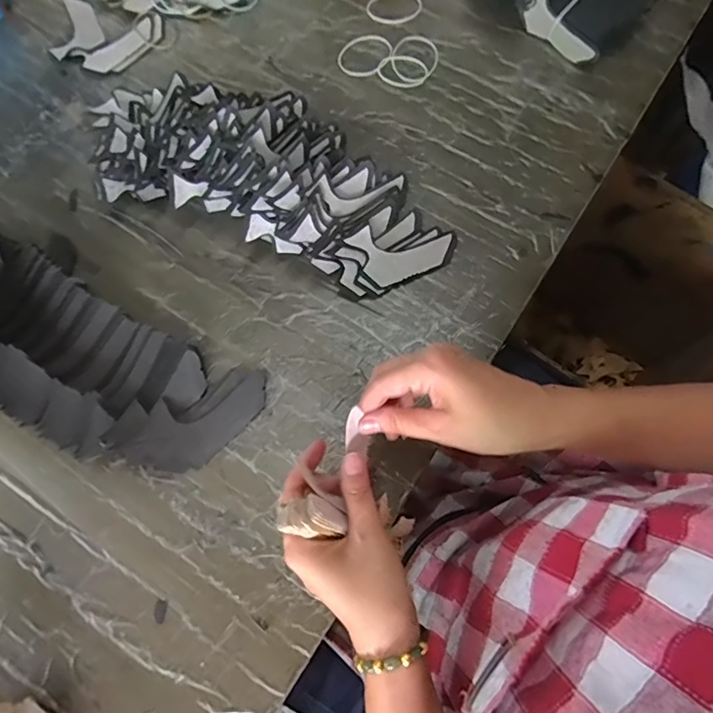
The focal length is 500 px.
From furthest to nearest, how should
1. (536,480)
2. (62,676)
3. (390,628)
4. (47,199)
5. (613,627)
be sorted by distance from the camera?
1. (47,199)
2. (536,480)
3. (62,676)
4. (390,628)
5. (613,627)

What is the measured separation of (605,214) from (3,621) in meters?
0.83

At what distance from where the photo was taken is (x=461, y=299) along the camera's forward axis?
18.09 inches

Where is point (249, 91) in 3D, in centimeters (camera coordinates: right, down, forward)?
(-11.6, -28.7, 53.8)

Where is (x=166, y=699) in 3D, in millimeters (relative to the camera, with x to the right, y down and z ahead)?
(-137, 247, 359)

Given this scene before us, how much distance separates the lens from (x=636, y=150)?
1297 mm

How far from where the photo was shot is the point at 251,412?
0.43 meters

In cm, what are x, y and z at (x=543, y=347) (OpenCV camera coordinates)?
(37.4, -1.8, 99.4)

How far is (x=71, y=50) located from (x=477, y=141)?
457 millimetres

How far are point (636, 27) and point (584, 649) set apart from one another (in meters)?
0.62

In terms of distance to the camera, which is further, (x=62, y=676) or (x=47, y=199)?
(x=47, y=199)

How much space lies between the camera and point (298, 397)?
431 mm

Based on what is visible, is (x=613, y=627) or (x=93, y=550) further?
(x=93, y=550)

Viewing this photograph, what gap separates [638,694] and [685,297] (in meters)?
0.71

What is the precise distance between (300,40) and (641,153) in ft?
3.65

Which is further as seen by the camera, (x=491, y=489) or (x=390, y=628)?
(x=491, y=489)

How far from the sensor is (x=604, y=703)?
202mm

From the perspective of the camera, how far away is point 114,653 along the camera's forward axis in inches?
14.49

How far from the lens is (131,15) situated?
56.3cm

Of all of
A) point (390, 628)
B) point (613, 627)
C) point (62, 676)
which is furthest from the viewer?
point (62, 676)

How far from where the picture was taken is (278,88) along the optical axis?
0.54m

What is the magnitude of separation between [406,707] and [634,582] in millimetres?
150

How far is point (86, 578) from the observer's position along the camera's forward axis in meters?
0.39
